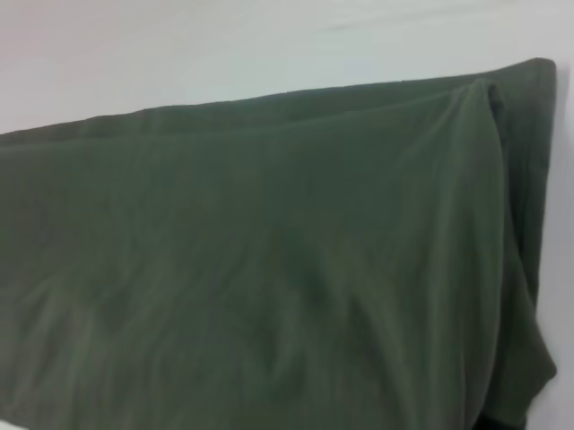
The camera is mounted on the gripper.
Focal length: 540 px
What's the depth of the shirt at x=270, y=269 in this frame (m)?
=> Around 0.296 m
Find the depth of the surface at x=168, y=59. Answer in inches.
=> Around 17.9 in
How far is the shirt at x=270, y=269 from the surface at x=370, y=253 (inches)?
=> Around 2.3 in
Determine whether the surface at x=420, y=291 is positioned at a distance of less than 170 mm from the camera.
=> No
